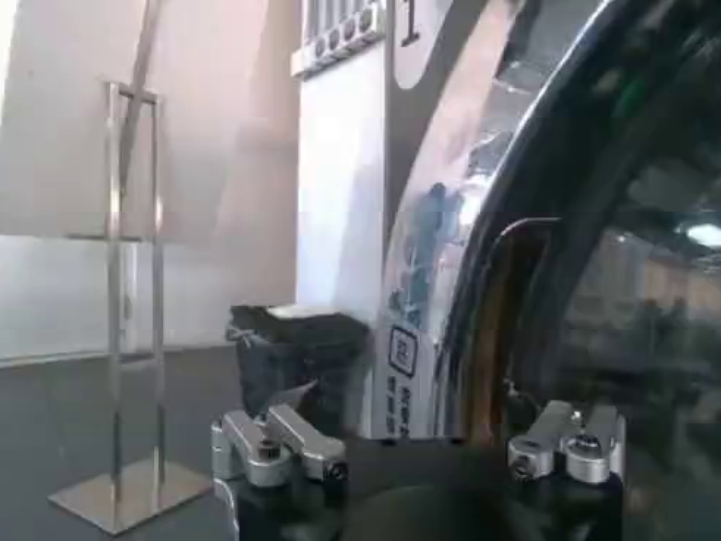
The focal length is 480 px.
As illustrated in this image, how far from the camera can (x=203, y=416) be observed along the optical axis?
187.9cm

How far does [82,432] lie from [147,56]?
1.253 meters

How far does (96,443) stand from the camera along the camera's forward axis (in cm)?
159.0

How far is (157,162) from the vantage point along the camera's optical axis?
51.76 inches

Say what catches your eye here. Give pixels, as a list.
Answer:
- chrome ring (505, 134)

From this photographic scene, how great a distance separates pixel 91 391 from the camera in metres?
2.151

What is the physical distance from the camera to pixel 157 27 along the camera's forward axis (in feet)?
3.882

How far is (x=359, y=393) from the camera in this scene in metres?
1.540

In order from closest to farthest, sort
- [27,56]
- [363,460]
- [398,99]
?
[363,460], [398,99], [27,56]

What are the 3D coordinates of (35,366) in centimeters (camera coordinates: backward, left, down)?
(-257.9, 169.3, 50.3)

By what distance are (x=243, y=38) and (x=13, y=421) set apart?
60.75 inches

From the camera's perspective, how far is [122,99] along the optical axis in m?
1.184

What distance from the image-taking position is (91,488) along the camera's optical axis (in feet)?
4.194

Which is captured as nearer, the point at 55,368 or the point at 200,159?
the point at 200,159

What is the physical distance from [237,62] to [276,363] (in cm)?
87.5

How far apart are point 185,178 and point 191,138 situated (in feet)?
0.377

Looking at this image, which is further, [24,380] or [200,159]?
[24,380]

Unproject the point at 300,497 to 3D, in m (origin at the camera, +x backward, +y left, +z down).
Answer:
(-0.128, 0.016, 0.061)
